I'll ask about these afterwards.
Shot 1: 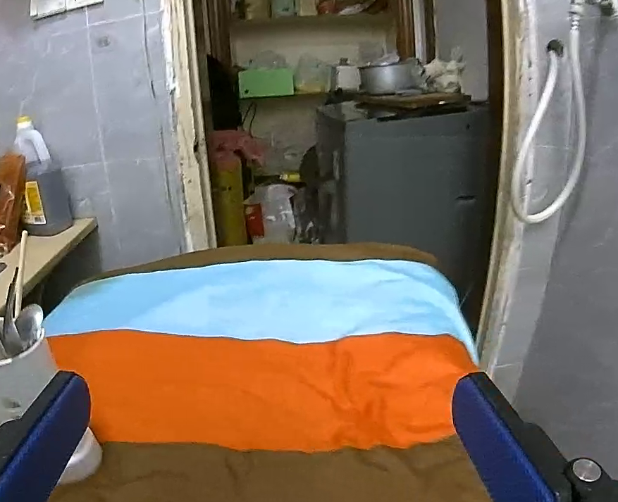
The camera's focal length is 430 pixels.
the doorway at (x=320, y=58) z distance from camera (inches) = 79.2
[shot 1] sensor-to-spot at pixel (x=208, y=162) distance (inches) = 37.7
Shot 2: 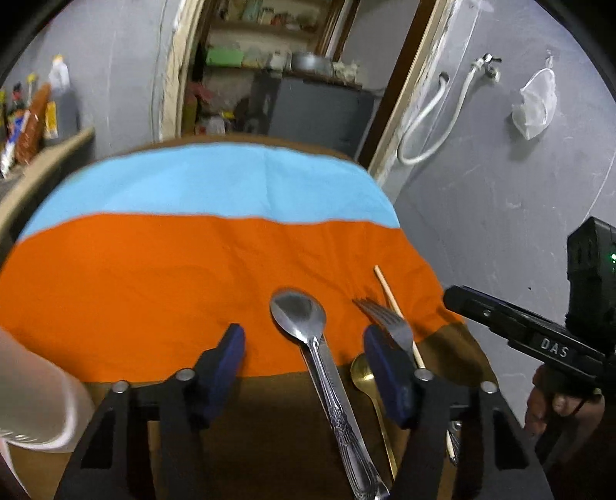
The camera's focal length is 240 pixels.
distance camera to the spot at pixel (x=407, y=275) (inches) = 9.4
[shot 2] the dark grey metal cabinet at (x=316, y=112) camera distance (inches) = 34.5
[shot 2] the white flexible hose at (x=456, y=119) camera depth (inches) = 19.9
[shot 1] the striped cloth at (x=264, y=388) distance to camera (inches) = 15.5
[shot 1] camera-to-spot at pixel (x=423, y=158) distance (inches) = 48.5
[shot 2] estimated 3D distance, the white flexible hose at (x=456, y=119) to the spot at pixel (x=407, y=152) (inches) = 9.5
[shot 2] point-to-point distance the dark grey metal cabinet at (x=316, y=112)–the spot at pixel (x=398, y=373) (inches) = 42.3
